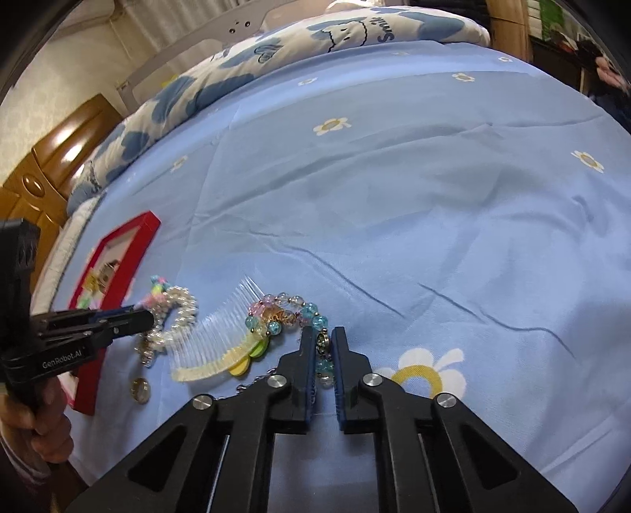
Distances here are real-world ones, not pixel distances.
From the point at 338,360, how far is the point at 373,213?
11.5 centimetres

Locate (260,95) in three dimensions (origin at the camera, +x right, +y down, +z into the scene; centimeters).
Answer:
(-15.3, -44.6, 48.6)

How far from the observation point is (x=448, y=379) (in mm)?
92

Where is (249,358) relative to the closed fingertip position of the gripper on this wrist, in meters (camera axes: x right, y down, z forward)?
(-0.044, 0.016, 0.007)

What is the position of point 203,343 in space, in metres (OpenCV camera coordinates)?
(-0.083, 0.051, 0.153)

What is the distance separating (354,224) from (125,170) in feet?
3.317

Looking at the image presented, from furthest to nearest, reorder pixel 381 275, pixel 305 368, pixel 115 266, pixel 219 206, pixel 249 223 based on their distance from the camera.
1. pixel 115 266
2. pixel 219 206
3. pixel 249 223
4. pixel 381 275
5. pixel 305 368

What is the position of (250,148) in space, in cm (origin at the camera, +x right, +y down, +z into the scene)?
(-10.1, -17.4, 30.6)

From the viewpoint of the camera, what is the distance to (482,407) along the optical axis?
0.077 meters

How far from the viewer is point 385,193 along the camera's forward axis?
178 mm

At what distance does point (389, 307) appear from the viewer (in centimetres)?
12.7

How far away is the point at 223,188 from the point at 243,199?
0.055 metres

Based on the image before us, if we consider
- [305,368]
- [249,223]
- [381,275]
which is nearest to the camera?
[305,368]

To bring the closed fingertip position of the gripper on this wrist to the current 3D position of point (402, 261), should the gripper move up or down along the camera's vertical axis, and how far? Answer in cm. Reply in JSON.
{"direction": "up", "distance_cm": 4.2}

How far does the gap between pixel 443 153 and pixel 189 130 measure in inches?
26.66

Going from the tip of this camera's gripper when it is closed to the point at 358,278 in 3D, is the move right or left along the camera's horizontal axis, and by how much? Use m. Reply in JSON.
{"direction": "right", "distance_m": 0.022}

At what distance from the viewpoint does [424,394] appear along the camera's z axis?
3.64 inches

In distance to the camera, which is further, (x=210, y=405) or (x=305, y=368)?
(x=305, y=368)

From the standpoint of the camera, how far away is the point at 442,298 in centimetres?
11.8

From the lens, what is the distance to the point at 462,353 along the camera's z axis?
9.6 centimetres

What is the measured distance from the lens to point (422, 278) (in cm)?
13.0

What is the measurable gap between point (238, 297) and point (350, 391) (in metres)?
0.118

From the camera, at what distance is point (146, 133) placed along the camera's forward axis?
2.048 feet

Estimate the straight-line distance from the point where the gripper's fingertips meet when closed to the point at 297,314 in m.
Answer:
0.021

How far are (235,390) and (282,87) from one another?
0.630 m

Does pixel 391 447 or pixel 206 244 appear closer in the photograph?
pixel 391 447
